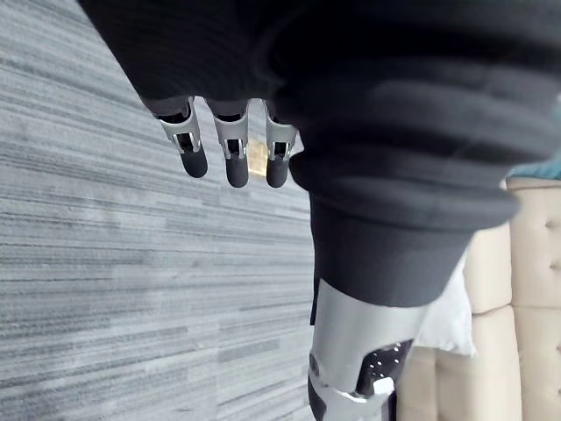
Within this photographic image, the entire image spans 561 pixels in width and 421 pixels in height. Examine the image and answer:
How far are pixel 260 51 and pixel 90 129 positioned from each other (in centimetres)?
55.8

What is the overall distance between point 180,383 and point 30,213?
422mm

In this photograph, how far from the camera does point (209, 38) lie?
0.062m

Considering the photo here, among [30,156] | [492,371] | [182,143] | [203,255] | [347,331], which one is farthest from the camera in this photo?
[492,371]

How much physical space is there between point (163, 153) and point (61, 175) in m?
0.175

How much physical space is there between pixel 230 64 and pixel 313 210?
0.043 metres

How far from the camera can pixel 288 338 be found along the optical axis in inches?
29.82

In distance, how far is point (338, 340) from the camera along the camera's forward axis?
68mm

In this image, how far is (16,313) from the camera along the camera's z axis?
0.407 meters

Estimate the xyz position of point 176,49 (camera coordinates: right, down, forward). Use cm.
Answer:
(-2.8, -4.3, 6.8)

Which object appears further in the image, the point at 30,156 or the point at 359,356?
the point at 30,156

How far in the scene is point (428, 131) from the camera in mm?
49

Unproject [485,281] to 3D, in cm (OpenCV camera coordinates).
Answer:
(72.1, 23.1, 96.9)

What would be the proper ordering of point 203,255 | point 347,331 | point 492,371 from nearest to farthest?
1. point 347,331
2. point 203,255
3. point 492,371

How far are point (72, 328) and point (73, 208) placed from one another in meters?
0.204

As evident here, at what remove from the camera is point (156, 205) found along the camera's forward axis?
21.48 inches

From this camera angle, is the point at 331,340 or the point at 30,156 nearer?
the point at 331,340

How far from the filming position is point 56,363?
0.434 metres

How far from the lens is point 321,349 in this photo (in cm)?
7.6

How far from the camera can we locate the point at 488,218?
6.1 centimetres

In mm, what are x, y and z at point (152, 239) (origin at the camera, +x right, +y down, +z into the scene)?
(-274, 43, 538)

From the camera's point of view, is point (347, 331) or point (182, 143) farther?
point (182, 143)

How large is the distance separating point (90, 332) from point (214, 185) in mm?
368
